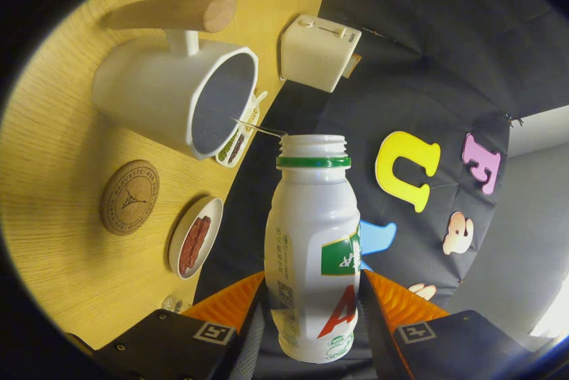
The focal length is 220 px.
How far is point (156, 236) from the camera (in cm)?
23.7
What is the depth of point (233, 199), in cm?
69.0
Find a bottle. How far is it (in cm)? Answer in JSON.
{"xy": [314, 217], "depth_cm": 9.3}
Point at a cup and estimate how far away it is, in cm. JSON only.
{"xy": [173, 84], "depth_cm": 8.0}
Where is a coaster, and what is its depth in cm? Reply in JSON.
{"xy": [128, 199], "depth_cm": 15.6}
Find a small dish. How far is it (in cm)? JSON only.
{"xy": [209, 216], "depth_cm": 38.0}
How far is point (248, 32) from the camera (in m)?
0.24
